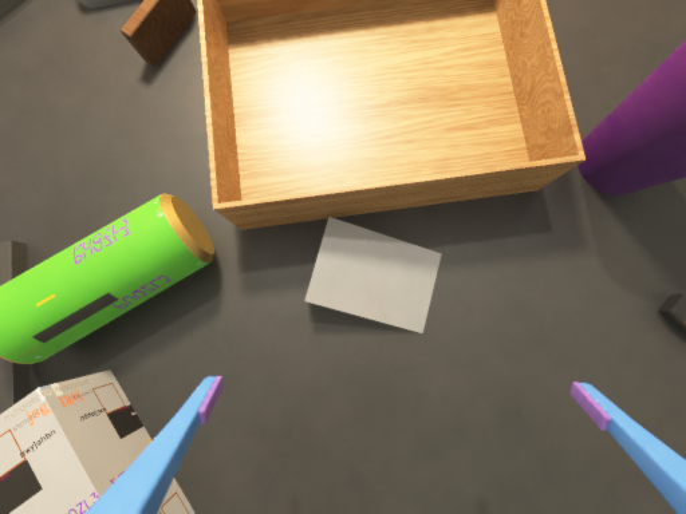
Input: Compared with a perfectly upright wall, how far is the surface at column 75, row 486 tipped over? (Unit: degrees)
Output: 90
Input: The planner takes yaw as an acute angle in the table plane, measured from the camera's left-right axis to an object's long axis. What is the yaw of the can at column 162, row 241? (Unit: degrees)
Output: 31
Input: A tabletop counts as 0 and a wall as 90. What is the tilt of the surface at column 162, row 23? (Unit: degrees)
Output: 90
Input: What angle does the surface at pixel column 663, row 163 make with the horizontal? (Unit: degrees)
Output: 84
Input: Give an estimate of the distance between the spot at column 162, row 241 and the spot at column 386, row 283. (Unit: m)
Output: 0.144
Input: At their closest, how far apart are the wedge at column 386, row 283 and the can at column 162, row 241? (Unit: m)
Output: 0.069
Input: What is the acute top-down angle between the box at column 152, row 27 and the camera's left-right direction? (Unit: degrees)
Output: 58
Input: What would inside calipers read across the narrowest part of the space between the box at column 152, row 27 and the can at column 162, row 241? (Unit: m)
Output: 0.123
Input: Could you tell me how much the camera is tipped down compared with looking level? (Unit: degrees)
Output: 81
